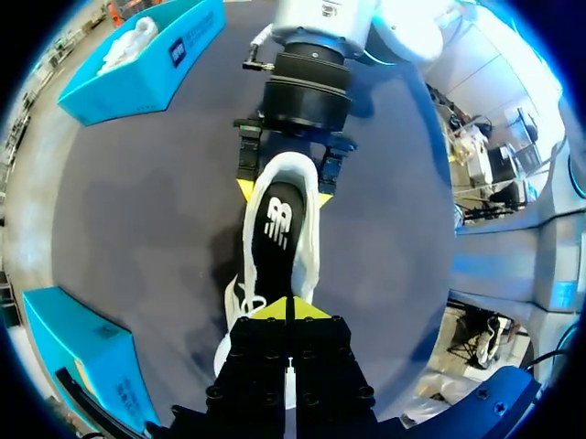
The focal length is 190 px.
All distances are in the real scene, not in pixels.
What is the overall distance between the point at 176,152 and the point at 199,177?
0.068 meters

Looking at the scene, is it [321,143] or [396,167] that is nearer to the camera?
[321,143]

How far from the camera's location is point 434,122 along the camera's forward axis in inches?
14.23

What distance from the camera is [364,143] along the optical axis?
0.311 metres

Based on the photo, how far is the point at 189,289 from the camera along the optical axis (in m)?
0.244

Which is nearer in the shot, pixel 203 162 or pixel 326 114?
pixel 326 114

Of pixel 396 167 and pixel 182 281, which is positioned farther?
pixel 396 167

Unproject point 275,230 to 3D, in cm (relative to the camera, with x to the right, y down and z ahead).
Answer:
(-2.0, 0.7, 23.5)

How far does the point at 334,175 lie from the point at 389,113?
27.2cm

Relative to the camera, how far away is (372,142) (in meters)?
0.315

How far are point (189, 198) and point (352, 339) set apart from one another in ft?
1.138

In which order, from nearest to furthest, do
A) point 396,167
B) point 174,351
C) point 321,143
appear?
point 321,143 < point 174,351 < point 396,167

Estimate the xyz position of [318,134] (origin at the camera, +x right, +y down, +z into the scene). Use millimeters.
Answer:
(27, -89, 177)

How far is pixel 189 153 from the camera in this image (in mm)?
262

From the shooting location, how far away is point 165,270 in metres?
0.240

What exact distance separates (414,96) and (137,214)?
26.79 inches

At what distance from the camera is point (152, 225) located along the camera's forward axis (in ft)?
0.797

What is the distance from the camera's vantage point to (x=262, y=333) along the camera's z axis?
7.5 cm

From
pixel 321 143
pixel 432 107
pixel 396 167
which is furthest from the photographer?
pixel 432 107

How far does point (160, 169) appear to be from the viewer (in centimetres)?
25.2

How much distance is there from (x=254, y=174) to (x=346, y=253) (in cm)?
17.8

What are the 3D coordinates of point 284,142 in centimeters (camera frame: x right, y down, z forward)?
(-1.1, -13.0, 28.8)

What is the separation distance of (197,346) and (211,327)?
48 mm
